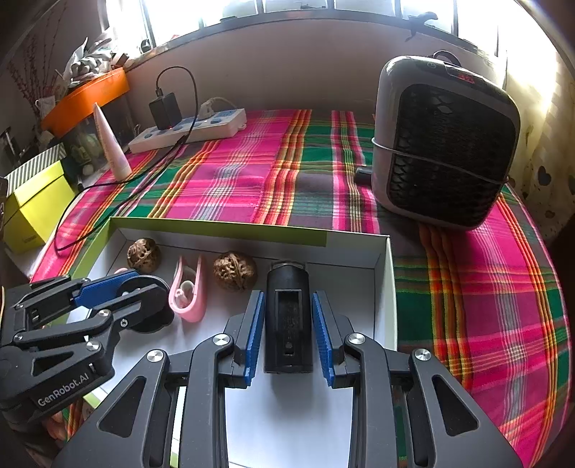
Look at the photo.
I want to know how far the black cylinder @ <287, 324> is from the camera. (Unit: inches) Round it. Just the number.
4
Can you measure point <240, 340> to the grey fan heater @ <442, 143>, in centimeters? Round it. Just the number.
16
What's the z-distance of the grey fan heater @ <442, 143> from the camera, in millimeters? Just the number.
108
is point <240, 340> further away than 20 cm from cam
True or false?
False.
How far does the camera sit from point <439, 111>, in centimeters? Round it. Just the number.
9
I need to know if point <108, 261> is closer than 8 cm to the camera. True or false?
False.
